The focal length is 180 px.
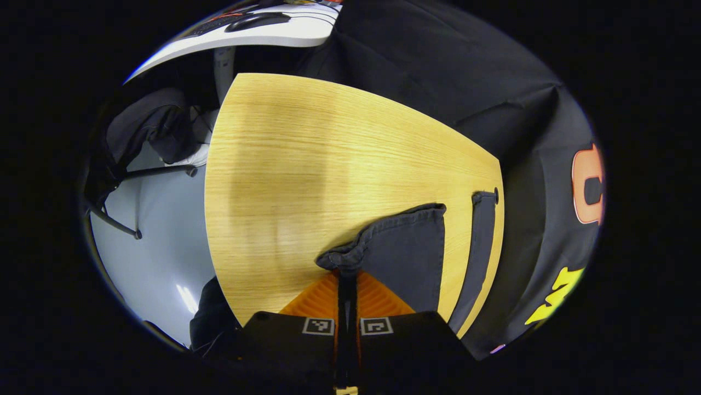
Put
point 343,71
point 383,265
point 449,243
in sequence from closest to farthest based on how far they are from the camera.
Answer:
point 383,265, point 449,243, point 343,71

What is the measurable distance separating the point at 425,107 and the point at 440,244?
0.618m

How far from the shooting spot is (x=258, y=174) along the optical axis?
4.93 inches

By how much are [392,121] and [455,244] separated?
0.789 feet

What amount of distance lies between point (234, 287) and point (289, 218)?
0.089 meters

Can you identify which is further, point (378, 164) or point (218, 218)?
point (378, 164)

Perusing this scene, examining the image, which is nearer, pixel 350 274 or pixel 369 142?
pixel 350 274

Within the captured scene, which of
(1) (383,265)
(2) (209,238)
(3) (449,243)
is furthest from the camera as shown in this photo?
(3) (449,243)

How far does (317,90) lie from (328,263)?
19.4 cm

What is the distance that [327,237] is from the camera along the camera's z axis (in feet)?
0.490

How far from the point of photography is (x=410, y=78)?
448mm

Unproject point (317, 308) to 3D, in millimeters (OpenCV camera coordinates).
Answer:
(-19, 73, 86)

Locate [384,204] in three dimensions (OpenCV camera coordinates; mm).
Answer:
(37, 4, 179)

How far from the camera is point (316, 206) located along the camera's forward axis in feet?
0.480

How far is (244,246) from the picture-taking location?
11.8 cm

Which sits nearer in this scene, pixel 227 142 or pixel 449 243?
pixel 227 142

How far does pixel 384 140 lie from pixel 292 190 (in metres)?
0.117

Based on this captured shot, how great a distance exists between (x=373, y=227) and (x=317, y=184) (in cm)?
6.9

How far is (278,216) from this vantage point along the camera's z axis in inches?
5.18

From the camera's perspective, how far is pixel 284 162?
0.135 meters

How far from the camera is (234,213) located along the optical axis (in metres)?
0.115

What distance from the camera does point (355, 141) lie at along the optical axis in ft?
0.543

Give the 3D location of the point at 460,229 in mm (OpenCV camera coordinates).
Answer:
(195, 56, 257)
